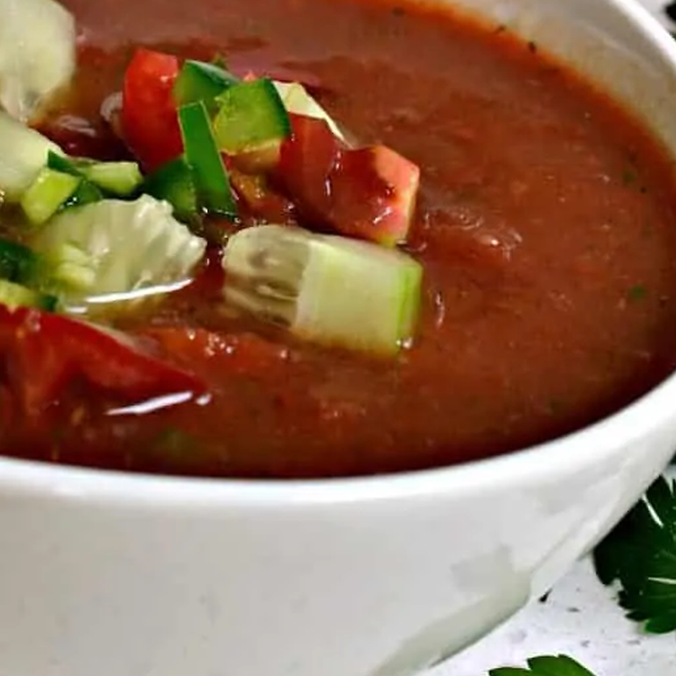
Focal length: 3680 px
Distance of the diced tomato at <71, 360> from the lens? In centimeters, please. approx. 39.7 centimeters
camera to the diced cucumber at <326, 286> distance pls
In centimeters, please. approx. 40.9 centimeters
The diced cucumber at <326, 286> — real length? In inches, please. approx. 0.9 inches
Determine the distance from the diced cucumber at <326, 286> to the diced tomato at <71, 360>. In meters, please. approx. 0.031 meters
